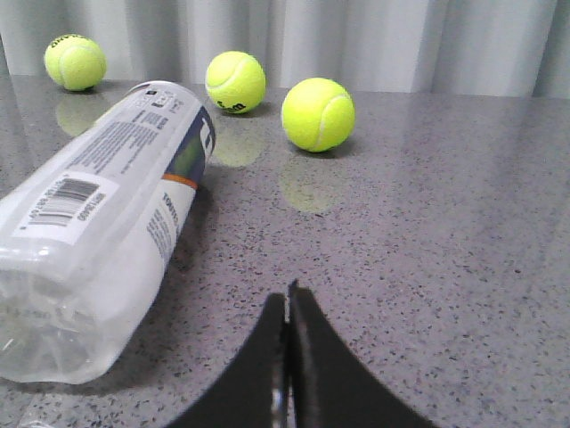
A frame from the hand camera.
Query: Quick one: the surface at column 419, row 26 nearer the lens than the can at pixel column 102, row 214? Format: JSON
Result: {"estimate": false}
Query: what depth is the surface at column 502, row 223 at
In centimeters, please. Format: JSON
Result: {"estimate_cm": 30.6}
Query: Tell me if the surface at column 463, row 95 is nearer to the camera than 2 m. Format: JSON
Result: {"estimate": true}
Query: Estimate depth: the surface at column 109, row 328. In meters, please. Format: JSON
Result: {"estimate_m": 0.159}
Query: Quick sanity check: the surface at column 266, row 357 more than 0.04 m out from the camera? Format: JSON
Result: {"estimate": true}
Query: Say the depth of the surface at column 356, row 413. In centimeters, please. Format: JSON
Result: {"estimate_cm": 6.3}
